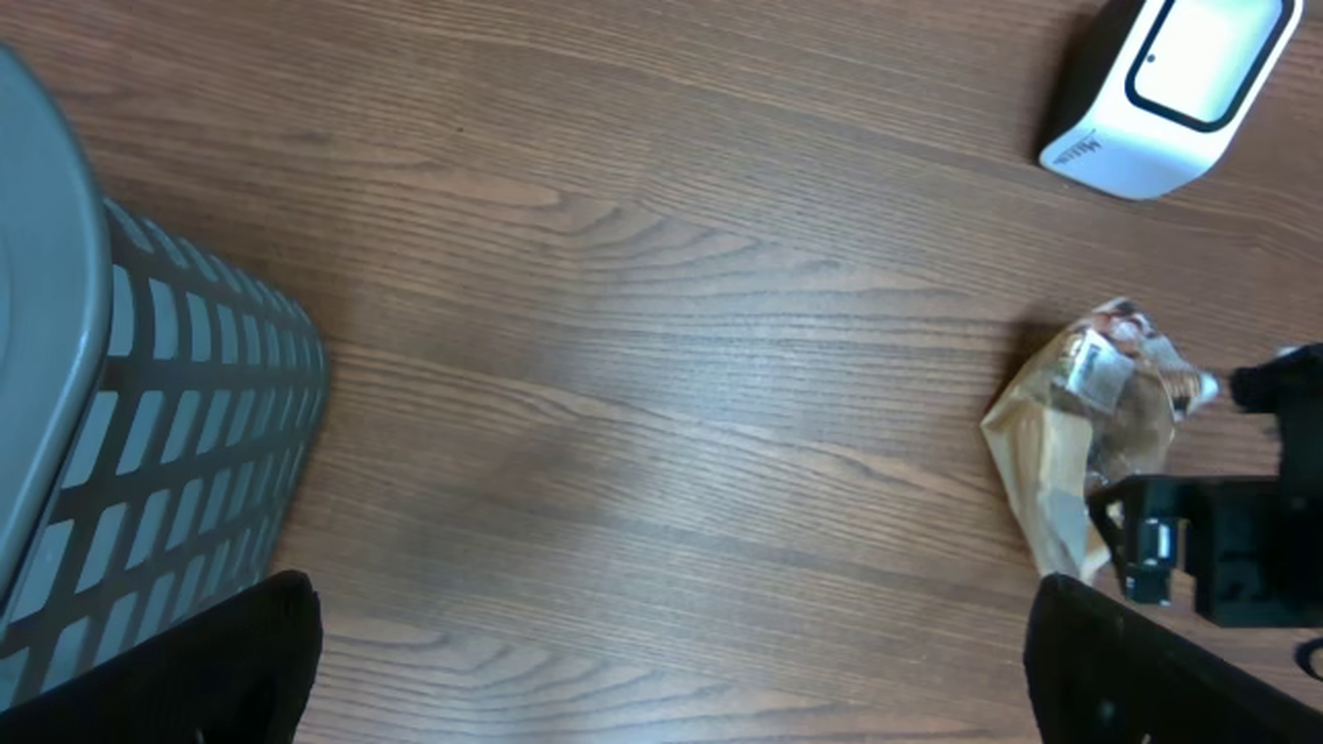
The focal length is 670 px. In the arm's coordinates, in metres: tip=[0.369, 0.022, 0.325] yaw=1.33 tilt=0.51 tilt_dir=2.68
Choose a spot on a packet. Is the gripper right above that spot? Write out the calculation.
Packet: at (1096, 401)
Spot straight below the gripper: (599, 447)
Offset right in the picture: about 0.302 m
Offset up in the picture: about 0.030 m
Picture right, in the arm's axes = (cos(yaw), sin(yaw)) = (cos(1.33), sin(1.33)) = (0.238, 0.971)
Picture up, in the arm's axes = (-sin(yaw), cos(yaw)) = (-0.971, 0.238)
Move = offset right * picture right + offset up * picture up = 0.302 * (0.238, 0.971) + 0.030 * (-0.971, 0.238) = (0.043, 0.300) m
Goal = tip + move = (0.369, 0.022) + (0.043, 0.300) = (0.412, 0.322) m
Length of the move = sqrt(0.043^2 + 0.300^2) = 0.303 m
Lined up (within 0.02 m)? 0.303 >= 0.02, so no
